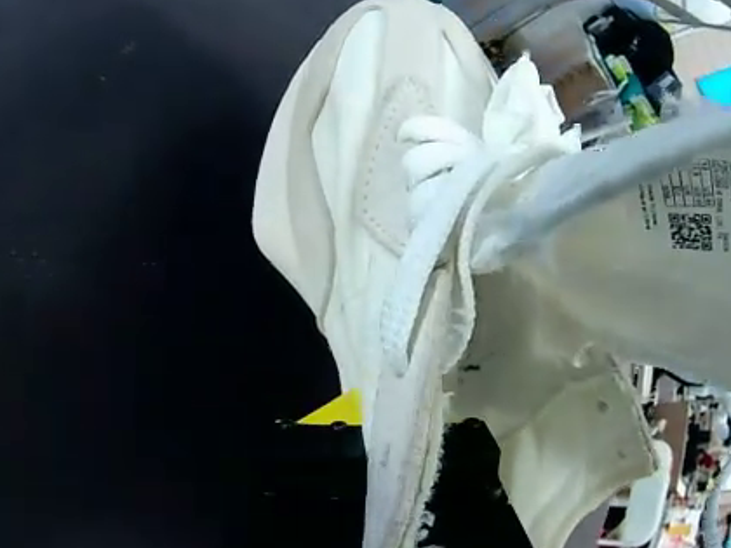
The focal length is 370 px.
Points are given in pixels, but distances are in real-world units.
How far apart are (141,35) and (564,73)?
204.3 centimetres

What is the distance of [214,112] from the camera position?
7.79 inches

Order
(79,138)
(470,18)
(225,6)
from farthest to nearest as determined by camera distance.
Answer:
(470,18), (225,6), (79,138)

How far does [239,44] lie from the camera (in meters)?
0.213

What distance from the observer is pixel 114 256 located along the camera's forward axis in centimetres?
15.5

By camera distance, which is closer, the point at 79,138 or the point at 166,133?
the point at 79,138

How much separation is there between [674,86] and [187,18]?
219.6 centimetres

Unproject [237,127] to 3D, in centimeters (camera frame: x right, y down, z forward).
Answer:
(-8.1, -8.9, 20.6)

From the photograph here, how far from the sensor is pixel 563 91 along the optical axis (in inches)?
64.19

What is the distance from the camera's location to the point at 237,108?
8.18 inches

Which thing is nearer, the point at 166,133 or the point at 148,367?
the point at 148,367

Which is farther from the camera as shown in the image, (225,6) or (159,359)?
(225,6)

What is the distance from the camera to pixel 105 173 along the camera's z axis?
15.5 cm

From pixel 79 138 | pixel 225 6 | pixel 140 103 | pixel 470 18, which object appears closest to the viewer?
pixel 79 138

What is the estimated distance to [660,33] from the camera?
4.152 ft

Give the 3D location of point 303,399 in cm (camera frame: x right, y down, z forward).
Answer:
(-3.6, 7.3, 20.4)

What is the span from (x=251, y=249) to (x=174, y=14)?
179 millimetres

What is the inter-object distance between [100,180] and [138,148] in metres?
0.029

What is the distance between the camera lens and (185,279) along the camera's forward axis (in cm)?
17.7

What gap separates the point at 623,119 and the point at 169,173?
211.4 centimetres

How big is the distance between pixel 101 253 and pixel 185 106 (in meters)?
0.100

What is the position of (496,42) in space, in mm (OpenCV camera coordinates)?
(899, -1585, 2057)

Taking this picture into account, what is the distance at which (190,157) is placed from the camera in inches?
7.33
